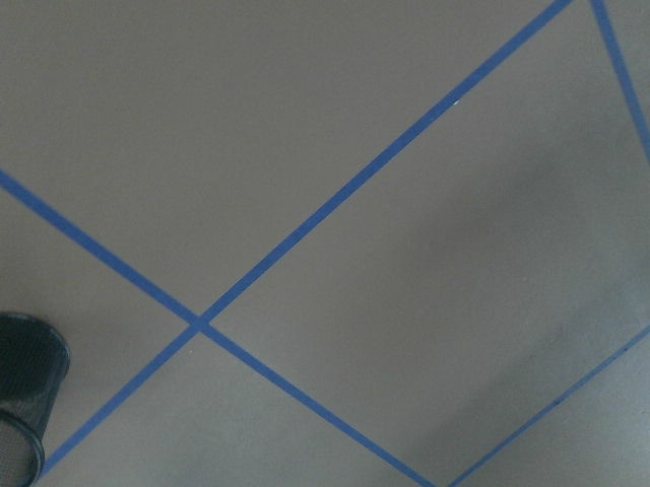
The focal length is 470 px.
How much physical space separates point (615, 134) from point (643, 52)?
0.069m

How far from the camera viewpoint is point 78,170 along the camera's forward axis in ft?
1.057

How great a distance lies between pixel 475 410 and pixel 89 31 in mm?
517

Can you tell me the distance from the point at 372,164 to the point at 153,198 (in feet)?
0.551

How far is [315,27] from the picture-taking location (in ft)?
1.048

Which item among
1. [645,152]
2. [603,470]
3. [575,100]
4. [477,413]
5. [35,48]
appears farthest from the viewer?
[603,470]

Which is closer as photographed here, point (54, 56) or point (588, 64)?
point (54, 56)

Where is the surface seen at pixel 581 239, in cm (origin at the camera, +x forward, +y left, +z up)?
(46.7, -25.4, 0.5)

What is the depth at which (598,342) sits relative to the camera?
0.544 m

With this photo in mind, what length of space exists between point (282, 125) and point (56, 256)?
191 mm

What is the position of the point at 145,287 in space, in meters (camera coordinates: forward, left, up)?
(0.373, 0.142, -0.033)

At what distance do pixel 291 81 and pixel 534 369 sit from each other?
42.1 centimetres

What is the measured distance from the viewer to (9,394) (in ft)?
0.969

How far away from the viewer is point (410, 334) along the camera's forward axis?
465 mm

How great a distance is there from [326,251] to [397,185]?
0.265 ft

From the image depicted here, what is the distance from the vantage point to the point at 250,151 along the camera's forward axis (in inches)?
13.62

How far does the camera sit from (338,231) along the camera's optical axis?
1.294 ft

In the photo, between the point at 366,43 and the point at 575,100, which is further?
the point at 575,100

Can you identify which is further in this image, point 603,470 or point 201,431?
point 603,470

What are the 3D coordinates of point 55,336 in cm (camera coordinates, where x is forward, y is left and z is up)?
(36.7, 21.1, -7.1)

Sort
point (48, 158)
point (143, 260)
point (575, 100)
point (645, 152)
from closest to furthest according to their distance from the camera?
1. point (48, 158)
2. point (143, 260)
3. point (575, 100)
4. point (645, 152)

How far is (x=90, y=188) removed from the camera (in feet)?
1.080

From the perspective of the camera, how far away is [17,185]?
1.037 feet
